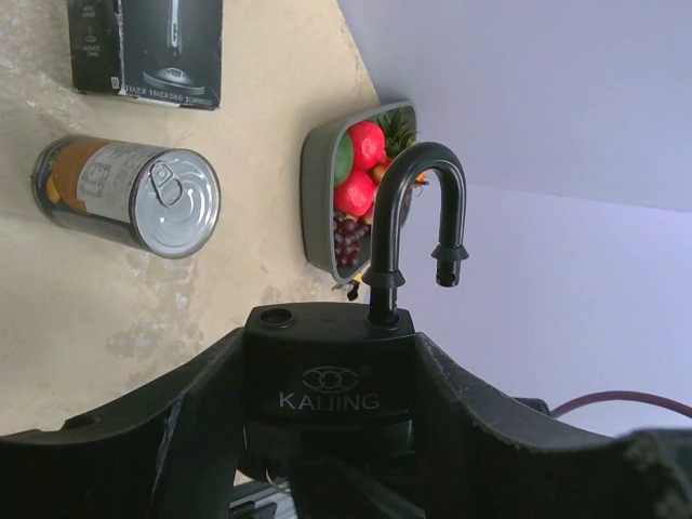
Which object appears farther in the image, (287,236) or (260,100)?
(287,236)

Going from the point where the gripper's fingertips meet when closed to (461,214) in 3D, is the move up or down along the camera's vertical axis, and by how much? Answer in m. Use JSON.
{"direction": "up", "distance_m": 0.040}

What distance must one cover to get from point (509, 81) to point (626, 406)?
2.058ft

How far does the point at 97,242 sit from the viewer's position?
0.349m

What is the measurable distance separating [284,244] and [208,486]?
1.715 feet

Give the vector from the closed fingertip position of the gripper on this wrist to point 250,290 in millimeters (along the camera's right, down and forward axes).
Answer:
(-127, 12, 408)

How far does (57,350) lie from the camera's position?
13.26 inches

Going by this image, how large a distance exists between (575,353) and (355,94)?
2.144 ft

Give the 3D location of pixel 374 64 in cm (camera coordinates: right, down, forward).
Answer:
(3.7, -33.6, 70.9)

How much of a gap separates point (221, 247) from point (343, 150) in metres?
0.217

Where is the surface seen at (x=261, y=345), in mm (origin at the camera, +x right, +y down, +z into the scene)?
(-27, 24, 122)

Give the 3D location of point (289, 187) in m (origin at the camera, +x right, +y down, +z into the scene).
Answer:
(-0.089, -0.105, 0.587)

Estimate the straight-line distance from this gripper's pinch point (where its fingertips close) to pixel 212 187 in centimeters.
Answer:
20.0

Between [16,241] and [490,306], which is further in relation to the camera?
[490,306]

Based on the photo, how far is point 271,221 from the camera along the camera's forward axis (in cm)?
56.7

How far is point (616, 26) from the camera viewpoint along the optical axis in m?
0.506

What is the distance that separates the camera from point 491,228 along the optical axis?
3.170 ft

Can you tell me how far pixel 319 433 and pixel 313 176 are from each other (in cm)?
49.4

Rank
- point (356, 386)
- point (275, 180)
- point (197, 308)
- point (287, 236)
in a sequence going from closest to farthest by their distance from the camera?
point (356, 386)
point (197, 308)
point (275, 180)
point (287, 236)

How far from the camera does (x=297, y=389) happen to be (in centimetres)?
11.9

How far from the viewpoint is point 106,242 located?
35.7 cm

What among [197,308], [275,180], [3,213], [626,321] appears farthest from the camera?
[626,321]

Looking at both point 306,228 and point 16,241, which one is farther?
point 306,228

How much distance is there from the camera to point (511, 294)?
90.8 cm

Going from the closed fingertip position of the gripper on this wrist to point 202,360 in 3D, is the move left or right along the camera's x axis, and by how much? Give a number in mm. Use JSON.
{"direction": "left", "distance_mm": 29}

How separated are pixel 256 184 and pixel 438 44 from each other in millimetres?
351

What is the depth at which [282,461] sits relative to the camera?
0.121m
